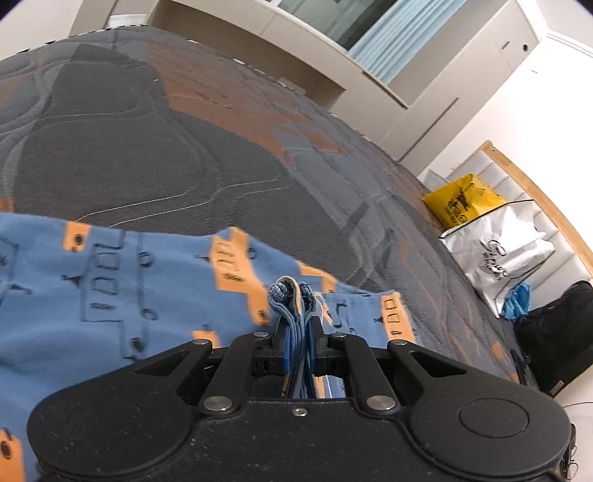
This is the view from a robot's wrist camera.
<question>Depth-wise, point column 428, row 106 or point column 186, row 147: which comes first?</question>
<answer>point column 186, row 147</answer>
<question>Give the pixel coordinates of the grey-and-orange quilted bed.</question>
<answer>column 155, row 156</answer>
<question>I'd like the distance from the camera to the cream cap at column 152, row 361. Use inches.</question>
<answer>cream cap not found</answer>
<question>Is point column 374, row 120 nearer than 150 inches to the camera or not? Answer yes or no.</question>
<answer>yes</answer>
